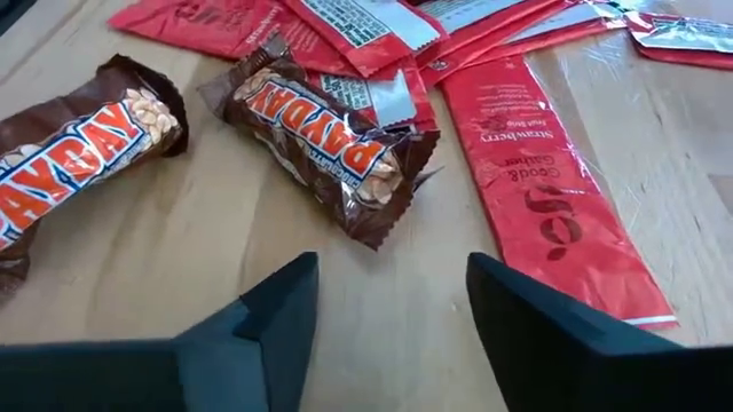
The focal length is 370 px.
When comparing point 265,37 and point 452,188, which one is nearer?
point 452,188

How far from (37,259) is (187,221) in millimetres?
45

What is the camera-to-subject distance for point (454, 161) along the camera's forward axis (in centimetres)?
14.5

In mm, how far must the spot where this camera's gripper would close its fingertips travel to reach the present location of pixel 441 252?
21

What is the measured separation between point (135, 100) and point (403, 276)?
0.347 ft

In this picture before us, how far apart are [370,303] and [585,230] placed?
0.256ft

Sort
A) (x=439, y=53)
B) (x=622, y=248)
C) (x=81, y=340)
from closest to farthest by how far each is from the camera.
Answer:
(x=81, y=340) < (x=622, y=248) < (x=439, y=53)

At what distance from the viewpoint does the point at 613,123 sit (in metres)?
0.163

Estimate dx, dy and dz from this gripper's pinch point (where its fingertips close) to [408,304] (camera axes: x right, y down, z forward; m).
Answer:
(0.003, 0.012, 0.003)

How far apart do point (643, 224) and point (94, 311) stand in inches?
7.18

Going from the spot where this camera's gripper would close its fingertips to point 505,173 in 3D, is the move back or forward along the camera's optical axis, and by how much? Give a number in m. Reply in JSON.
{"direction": "forward", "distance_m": 0.030}

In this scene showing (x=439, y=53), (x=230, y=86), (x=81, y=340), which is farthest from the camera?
(x=439, y=53)

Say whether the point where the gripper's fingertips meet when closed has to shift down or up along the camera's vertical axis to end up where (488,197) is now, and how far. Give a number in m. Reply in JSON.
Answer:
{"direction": "up", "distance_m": 0.021}

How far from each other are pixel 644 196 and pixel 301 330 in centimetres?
13.7

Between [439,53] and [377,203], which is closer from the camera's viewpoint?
[377,203]

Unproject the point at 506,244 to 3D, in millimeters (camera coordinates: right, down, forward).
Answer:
(47, 13, 123)

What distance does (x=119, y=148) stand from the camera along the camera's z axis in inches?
4.57

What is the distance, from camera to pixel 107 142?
4.46 inches

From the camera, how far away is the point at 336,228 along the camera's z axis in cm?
12.6

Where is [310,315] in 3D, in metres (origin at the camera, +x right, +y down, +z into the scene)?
(-0.013, 0.028, 0.093)

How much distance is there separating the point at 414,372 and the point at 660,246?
3.89 inches

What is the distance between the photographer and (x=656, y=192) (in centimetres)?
14.2

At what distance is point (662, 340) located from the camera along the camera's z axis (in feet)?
0.198

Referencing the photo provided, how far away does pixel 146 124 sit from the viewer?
12.4 cm

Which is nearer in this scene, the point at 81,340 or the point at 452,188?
the point at 81,340

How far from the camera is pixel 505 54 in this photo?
180 mm

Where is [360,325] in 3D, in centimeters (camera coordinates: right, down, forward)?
(-0.1, 3.5, 10.8)
